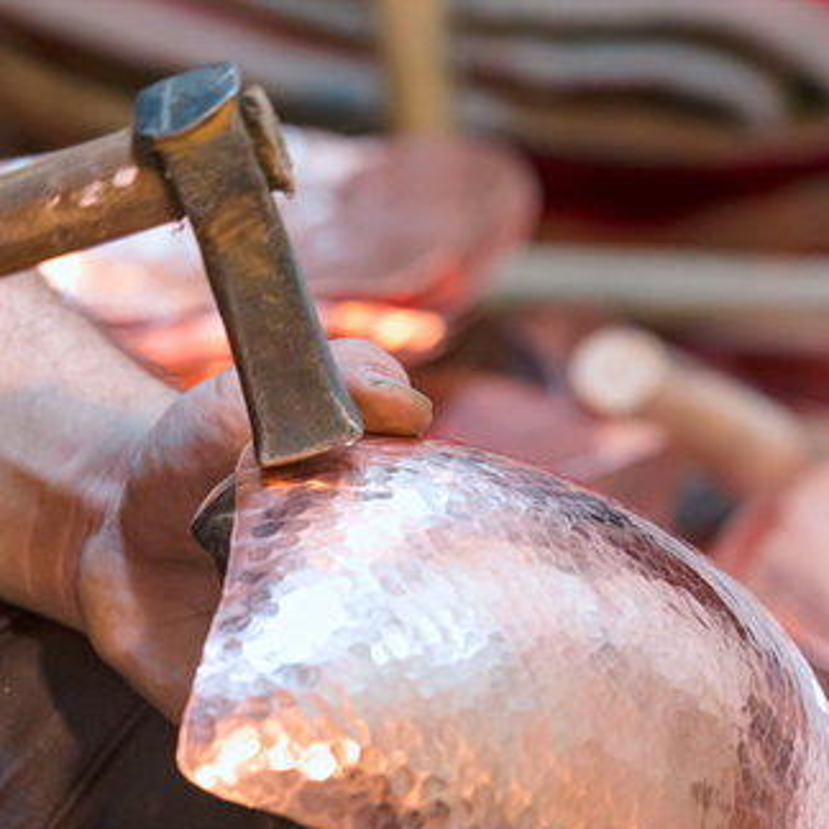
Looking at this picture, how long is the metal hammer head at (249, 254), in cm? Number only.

11.0

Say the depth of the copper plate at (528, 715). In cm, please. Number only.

61.5

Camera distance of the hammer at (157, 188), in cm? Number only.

65.8

